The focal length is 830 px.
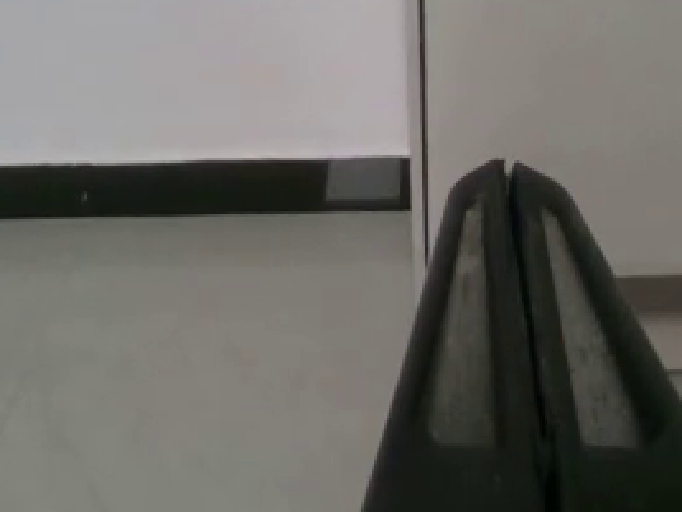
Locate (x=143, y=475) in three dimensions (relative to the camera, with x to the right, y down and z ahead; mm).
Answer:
(-160, 179, 712)

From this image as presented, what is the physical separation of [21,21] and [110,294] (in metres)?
0.274

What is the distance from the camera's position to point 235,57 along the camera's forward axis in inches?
32.34

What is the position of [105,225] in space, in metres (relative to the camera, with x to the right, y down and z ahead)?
(-0.255, -0.034, 0.944)

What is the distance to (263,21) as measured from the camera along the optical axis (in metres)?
0.795

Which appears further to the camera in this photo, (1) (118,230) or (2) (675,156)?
(1) (118,230)

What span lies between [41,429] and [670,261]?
551 mm

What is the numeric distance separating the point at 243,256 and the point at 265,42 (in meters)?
0.223

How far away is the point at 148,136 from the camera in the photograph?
2.910 feet

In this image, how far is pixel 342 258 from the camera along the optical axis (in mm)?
874

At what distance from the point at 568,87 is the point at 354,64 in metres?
0.325

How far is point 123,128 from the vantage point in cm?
88.2

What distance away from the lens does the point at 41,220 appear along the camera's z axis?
956mm

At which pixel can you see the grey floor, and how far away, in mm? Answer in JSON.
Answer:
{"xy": [8, 447], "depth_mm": 747}

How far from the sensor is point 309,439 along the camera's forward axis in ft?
2.368

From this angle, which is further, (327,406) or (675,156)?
(327,406)

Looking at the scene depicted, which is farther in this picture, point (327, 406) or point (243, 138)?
point (243, 138)

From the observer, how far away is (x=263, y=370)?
78.0cm
